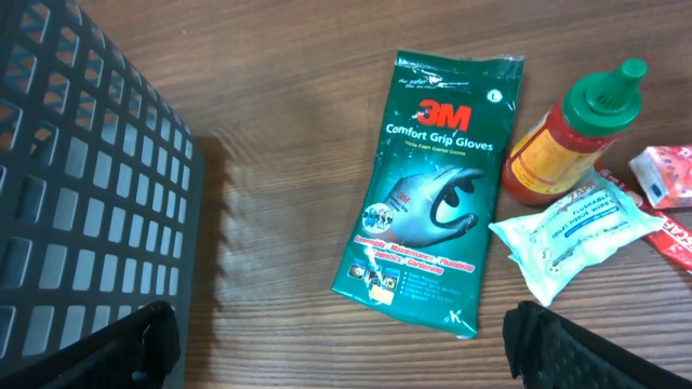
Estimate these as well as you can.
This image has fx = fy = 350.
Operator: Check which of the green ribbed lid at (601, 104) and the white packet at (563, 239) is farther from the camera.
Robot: the white packet
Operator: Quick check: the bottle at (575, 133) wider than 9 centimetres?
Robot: no
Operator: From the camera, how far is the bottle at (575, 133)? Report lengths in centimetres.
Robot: ~23.1 centimetres
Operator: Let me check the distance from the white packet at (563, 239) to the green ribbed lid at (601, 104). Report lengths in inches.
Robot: ~5.4 inches
